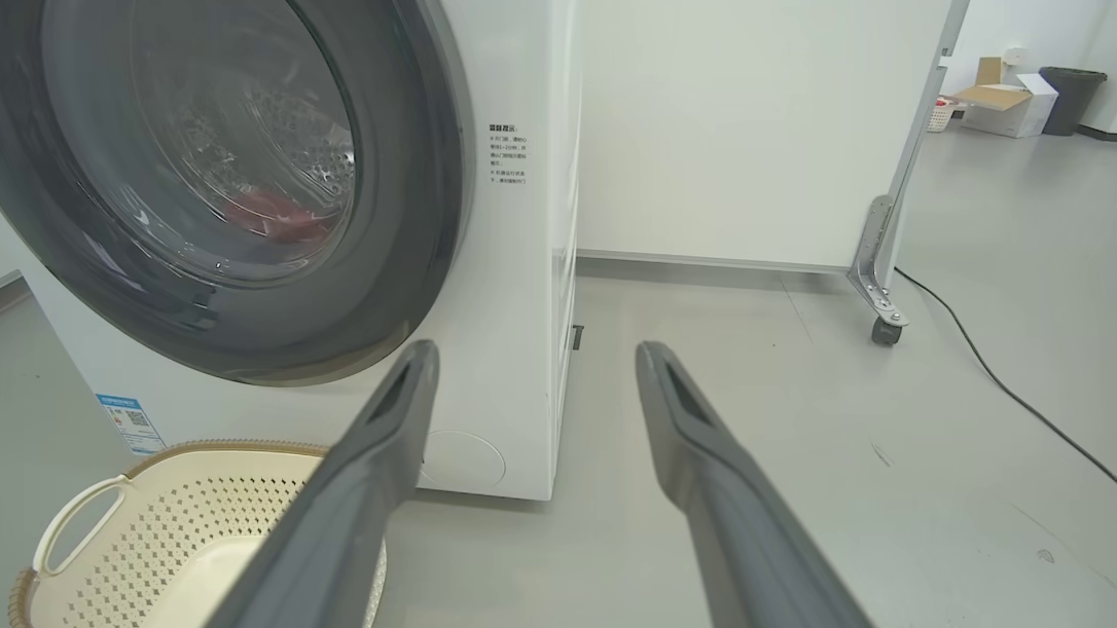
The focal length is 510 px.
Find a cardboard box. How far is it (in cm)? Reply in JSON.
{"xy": [1008, 111], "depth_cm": 197.6}
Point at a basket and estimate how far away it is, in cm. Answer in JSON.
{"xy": [112, 610], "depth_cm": 44.6}
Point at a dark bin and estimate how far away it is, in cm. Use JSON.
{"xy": [1068, 113], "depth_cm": 197.2}
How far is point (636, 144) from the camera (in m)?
0.901
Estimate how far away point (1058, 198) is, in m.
1.401
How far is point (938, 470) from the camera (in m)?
0.640
